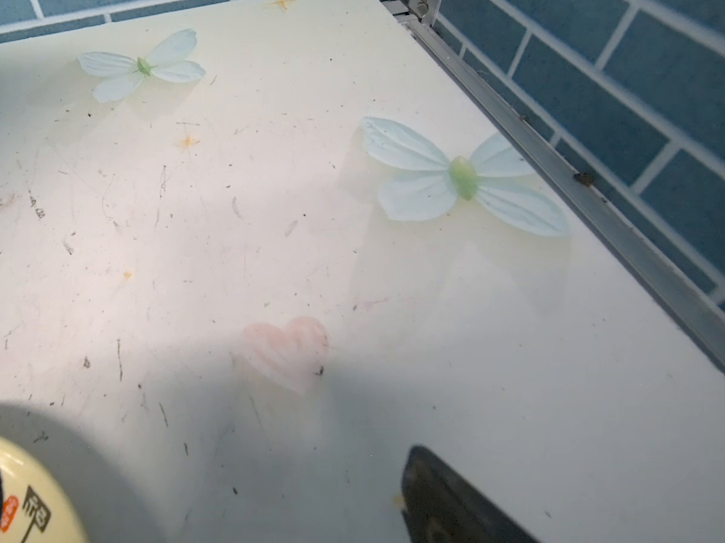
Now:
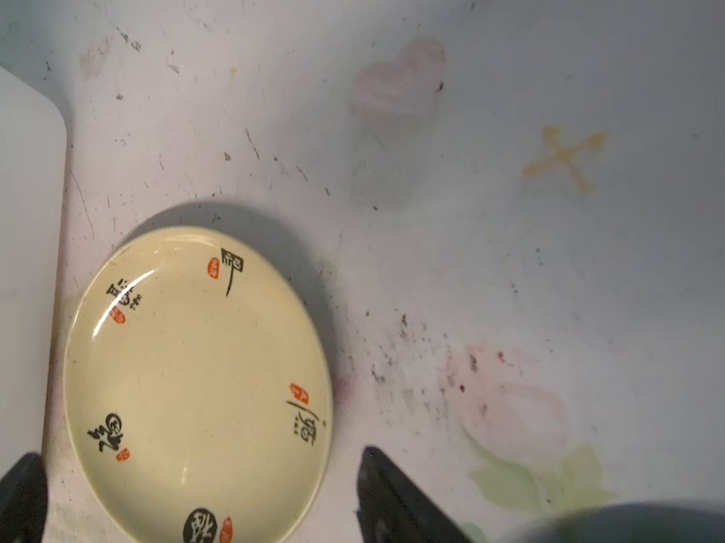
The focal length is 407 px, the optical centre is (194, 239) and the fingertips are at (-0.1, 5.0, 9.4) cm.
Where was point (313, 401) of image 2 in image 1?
out of view
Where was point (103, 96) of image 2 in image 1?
out of view
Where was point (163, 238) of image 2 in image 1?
out of view
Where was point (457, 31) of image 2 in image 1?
[340, 324]
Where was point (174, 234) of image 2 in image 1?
out of view
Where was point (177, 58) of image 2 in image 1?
[76, 241]
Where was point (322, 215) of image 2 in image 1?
[172, 478]
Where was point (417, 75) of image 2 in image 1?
[300, 351]
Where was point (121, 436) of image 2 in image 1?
out of view
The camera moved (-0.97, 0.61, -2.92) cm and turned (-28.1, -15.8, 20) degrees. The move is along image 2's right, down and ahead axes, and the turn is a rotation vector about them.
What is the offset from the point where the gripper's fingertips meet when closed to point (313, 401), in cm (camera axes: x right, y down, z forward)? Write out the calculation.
Same point in image 1: out of view, so can't triangulate
Depth by eye ~ 17.9 cm
Right of the camera ~ 5.2 cm
Down from the camera ~ 6.7 cm
Offset = (right, down, depth) - fingertips = (5.2, 6.7, 17.9) - (-0.1, 5.0, 9.4) = (5.3, 1.7, 8.5) cm
Would closing now pinch that exact spot? no
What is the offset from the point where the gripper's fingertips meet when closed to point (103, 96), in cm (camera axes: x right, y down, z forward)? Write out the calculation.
Same point in image 1: out of view, so can't triangulate
Depth by eye ~ 26.8 cm
Right of the camera ~ -6.0 cm
Down from the camera ~ -8.8 cm
Offset = (right, down, depth) - fingertips = (-6.0, -8.8, 26.8) - (-0.1, 5.0, 9.4) = (-5.9, -13.8, 17.4) cm
Would closing now pinch that exact spot? no
